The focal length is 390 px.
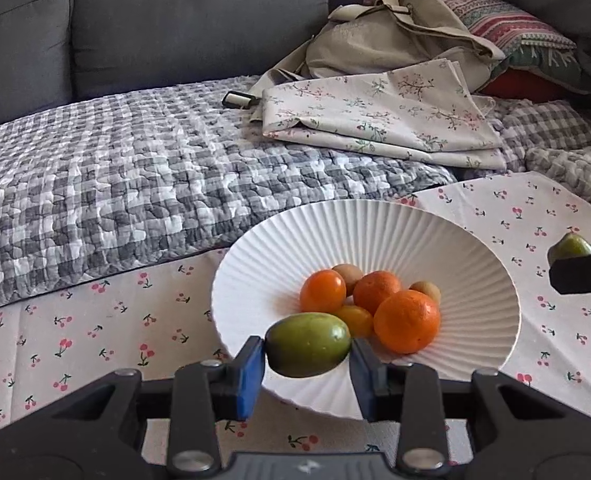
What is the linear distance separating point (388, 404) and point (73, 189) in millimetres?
365

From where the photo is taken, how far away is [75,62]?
2.228 feet

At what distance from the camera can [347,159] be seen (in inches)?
16.32

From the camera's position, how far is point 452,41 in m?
0.552

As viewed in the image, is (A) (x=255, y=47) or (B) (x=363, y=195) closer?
(B) (x=363, y=195)

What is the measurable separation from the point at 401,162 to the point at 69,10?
0.777m

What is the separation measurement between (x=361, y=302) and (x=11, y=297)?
311 mm

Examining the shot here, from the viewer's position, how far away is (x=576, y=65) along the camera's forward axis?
1.751 ft

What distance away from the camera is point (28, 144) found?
49.7 centimetres

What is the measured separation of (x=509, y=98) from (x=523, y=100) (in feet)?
0.194

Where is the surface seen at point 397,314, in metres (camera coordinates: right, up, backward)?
(0.063, -0.046, -0.232)

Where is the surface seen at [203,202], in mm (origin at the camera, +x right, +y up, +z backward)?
(-86, 35, -361)

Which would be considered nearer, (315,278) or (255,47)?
(315,278)

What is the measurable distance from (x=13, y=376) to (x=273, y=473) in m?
0.293

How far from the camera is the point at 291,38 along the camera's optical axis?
0.741 metres

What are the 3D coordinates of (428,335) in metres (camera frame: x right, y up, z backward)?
(0.083, -0.059, -0.230)

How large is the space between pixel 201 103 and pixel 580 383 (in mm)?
630

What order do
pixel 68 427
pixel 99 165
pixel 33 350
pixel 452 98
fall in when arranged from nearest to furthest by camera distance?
1. pixel 68 427
2. pixel 33 350
3. pixel 99 165
4. pixel 452 98

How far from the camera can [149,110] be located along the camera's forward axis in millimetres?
584

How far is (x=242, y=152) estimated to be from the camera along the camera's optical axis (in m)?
0.408

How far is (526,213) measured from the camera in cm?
38.0

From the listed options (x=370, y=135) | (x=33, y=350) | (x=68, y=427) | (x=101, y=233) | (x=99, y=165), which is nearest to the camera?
(x=68, y=427)

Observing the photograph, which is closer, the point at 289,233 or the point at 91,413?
the point at 91,413
